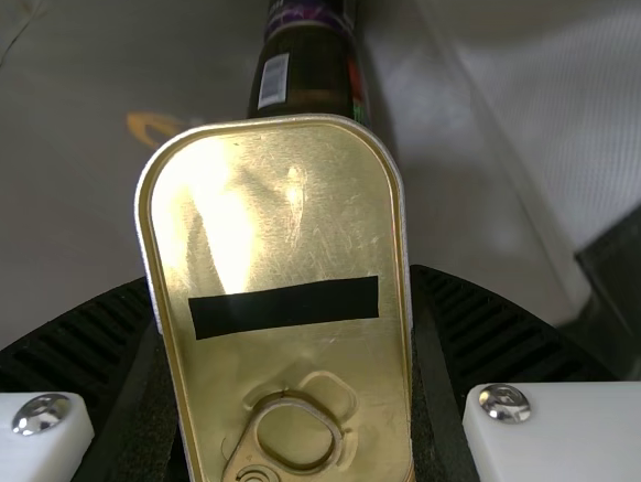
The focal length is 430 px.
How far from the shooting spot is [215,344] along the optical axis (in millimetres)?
94

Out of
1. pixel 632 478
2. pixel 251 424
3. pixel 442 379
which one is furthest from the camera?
pixel 251 424

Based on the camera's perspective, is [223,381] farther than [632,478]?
Yes

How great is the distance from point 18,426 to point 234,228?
49 millimetres

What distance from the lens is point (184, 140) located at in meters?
0.090

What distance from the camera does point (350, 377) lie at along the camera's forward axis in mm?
97

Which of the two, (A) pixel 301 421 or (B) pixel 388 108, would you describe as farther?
(B) pixel 388 108

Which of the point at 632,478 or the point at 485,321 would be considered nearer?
the point at 632,478

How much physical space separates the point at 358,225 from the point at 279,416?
0.046 metres

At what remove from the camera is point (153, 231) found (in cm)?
9.1

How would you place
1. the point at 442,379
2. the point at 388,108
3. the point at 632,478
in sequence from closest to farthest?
the point at 632,478
the point at 442,379
the point at 388,108

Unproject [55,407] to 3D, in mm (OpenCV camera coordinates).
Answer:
(-39, 25, 64)

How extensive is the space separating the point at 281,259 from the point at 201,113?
8.38 inches

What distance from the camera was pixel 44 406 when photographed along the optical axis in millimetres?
64

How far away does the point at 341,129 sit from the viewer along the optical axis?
0.299 feet

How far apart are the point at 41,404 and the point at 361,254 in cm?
6.3

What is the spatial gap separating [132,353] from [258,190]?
1.60 inches

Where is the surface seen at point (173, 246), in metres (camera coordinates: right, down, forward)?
(-0.031, 0.001, 0.092)

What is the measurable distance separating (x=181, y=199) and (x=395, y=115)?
19.7 cm

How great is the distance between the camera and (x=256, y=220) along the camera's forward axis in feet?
0.303

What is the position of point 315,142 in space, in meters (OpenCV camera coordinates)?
(-0.001, -0.021, 0.091)

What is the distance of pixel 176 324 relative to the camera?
94mm

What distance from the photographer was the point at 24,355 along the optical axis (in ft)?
0.264
